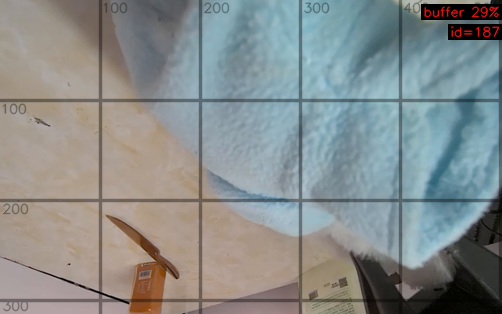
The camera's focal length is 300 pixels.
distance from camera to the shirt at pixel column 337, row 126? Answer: 6.1cm
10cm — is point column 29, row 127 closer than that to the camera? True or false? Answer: false
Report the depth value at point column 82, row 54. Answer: 27.5cm
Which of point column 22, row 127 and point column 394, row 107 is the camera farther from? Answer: point column 22, row 127
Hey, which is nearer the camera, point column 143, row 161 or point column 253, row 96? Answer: point column 253, row 96
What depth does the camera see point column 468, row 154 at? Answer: 5.6cm
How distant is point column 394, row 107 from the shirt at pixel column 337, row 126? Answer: 1.1cm
